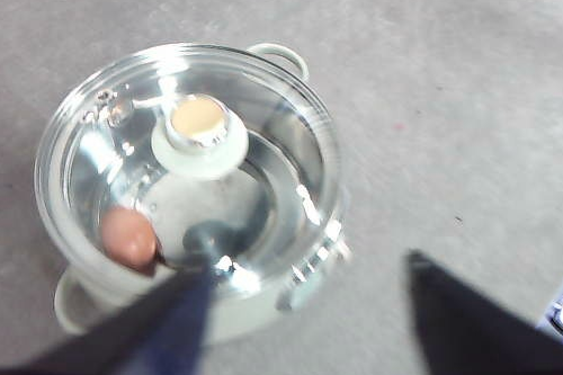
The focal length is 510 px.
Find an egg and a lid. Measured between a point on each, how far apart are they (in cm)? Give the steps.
Egg: at (128, 240), depth ≈ 41.6 cm
Lid: at (202, 139), depth ≈ 35.8 cm
Gap across the image ≈ 10.7 cm
Depth gap = 41.6 - 35.8 = 5.8 cm
Straight-line distance = √(gap across the image² + depth gap²) = √(10.7² + 5.8²) = 12.2 cm
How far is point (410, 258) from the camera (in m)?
0.54
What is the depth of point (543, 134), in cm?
64.4
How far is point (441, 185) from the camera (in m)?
0.59
